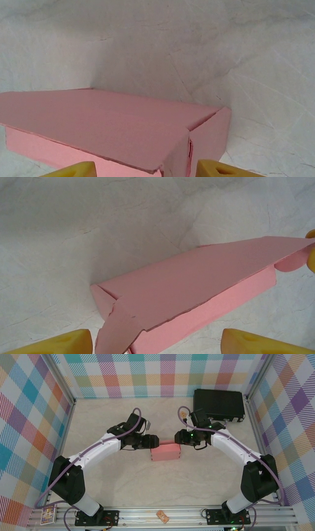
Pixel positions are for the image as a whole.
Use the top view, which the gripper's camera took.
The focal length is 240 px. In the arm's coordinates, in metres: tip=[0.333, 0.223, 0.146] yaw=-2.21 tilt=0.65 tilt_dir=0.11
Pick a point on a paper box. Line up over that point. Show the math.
Paper box: pixel (101, 119)
Where the gripper would land: (215, 122)
Error right in the image ≈ -0.042 m
Error up in the image ≈ 0.015 m
Image right, in the arm's axes = (cos(yaw), sin(yaw)) = (cos(-2.21), sin(-2.21)) = (-0.597, -0.803)
Image up, in the arm's axes = (-sin(yaw), cos(yaw)) = (0.803, -0.597)
Move = error right * image right + error up * image up = -0.042 * (-0.597, -0.803) + 0.015 * (0.803, -0.597) = (0.037, 0.025) m
New position = tip + move = (0.333, 0.223) + (0.037, 0.025) = (0.370, 0.248) m
Length of the move = sqrt(0.037^2 + 0.025^2) = 0.045 m
Lined up already (within 0.02 m)? 0.045 >= 0.02, so no
